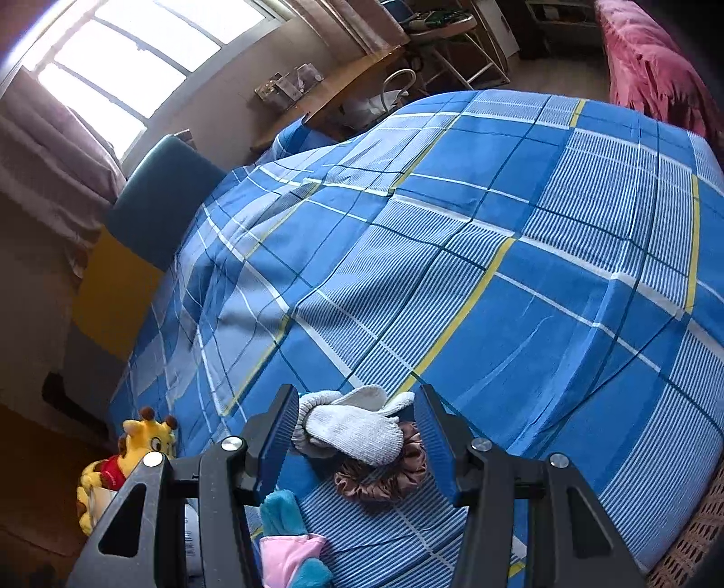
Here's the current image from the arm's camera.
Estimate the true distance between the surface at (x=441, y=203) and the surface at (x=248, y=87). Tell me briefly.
Best guess: 46.8 inches.
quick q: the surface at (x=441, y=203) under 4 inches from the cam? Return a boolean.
false
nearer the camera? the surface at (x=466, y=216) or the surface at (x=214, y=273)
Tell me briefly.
The closer one is the surface at (x=466, y=216).
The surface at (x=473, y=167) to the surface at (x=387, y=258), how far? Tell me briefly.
About 5.3 inches apart.
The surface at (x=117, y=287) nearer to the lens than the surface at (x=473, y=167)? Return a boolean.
false
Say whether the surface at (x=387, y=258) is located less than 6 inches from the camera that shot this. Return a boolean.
false
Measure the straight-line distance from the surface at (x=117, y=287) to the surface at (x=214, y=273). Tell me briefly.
Around 23.1 inches.
